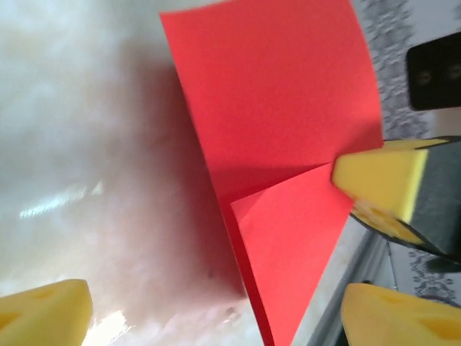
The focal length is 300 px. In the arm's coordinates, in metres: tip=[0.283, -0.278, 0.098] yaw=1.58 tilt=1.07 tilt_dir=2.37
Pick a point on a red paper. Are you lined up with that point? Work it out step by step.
Red paper: at (248, 79)
Where the gripper would land if lowered straight down: (75, 278)
Error right in the picture ≈ 0.028 m
Error up in the picture ≈ 0.091 m
Picture right, in the arm's axes = (cos(yaw), sin(yaw)) = (cos(1.58), sin(1.58)) = (-0.009, 1.000)
Picture up, in the arm's axes = (-sin(yaw), cos(yaw)) = (-1.000, -0.009)
Move = error right × picture right + error up × picture up = 0.028 × (-0.009, 1.000) + 0.091 × (-1.000, -0.009) = (-0.091, 0.027) m
New position = tip + move = (0.283, -0.278) + (-0.091, 0.027) = (0.192, -0.251) m
Length of the move = √((-0.091)² + 0.027²) = 0.095 m
Lined up (within 0.02 m)? 0.095 ≥ 0.02, so no
